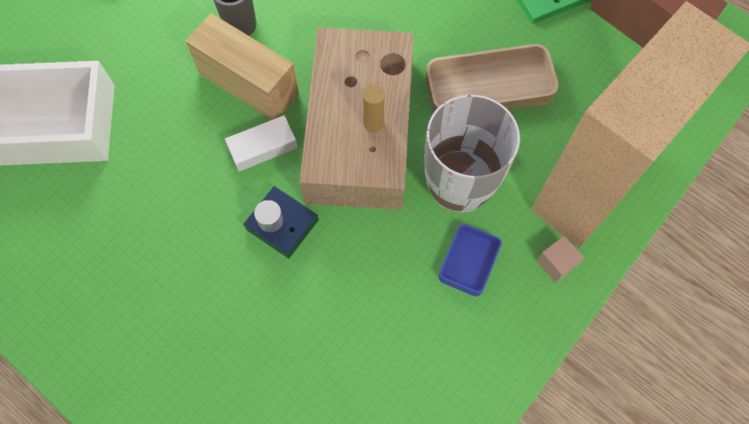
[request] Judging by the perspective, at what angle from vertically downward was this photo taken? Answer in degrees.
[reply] 21°
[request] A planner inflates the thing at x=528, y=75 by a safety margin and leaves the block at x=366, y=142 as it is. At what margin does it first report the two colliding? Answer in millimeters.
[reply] 18 mm
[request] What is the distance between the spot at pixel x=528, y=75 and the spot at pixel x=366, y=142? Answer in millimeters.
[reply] 235 mm
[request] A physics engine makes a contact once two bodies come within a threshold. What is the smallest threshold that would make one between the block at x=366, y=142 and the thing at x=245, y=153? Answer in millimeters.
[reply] 15 mm
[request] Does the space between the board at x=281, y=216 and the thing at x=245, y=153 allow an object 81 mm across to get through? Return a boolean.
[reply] False
